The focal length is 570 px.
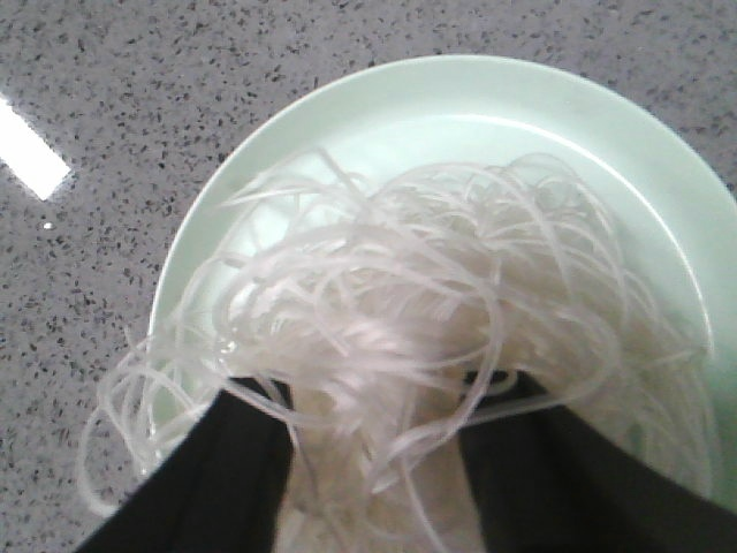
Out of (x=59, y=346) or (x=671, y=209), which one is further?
(x=59, y=346)

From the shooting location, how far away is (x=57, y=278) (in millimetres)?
217

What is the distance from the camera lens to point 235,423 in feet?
0.313

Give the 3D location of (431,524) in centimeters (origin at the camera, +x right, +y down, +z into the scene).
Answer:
(1.5, 5.8, 12.6)

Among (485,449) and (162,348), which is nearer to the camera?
(485,449)

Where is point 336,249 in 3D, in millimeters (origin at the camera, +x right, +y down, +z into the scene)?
(-9, -4, 175)

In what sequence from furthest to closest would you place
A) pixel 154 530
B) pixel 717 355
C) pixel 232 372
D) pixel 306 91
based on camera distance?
pixel 306 91 → pixel 717 355 → pixel 232 372 → pixel 154 530

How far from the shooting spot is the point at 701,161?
0.174 m

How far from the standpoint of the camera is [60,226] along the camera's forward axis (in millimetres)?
221

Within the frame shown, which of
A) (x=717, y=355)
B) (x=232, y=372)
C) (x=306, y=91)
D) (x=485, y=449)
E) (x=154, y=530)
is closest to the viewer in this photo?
(x=154, y=530)

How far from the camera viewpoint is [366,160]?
8.11 inches

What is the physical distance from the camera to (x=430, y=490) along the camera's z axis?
0.418 feet

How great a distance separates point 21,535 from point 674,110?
269mm

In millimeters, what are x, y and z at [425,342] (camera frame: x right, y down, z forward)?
(15, 20, 139)

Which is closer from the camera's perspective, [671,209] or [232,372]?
[232,372]

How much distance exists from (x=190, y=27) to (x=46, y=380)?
147 millimetres

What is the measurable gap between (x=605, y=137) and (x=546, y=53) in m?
0.039

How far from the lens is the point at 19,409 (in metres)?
0.209

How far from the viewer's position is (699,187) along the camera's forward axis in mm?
176

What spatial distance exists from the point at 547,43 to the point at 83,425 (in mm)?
215

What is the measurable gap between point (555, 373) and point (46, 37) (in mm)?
239

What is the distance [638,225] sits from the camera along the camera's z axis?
186mm

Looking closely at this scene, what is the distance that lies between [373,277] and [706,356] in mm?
106
